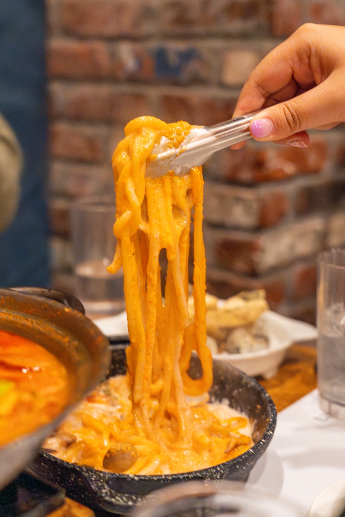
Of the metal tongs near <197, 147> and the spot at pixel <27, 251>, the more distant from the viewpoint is the spot at pixel <27, 251>.
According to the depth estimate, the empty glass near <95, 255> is 1.017 metres from the camera.
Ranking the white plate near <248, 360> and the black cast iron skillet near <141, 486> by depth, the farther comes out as the white plate.
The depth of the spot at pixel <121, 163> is 0.621 metres.
